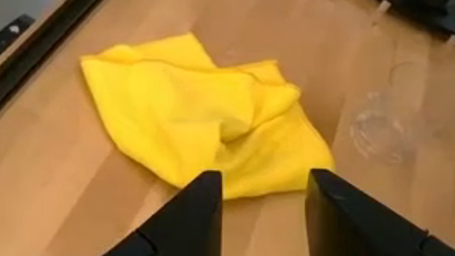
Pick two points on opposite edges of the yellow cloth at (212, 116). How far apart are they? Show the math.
True span ~ 19.3 cm
Opposite edges: (109, 133), (298, 103)
Apparent span = sqrt((298 - 109)**2 + (133 - 103)**2) = 191 px
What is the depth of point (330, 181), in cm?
9.7
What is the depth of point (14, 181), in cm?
39.4
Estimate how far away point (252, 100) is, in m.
0.49
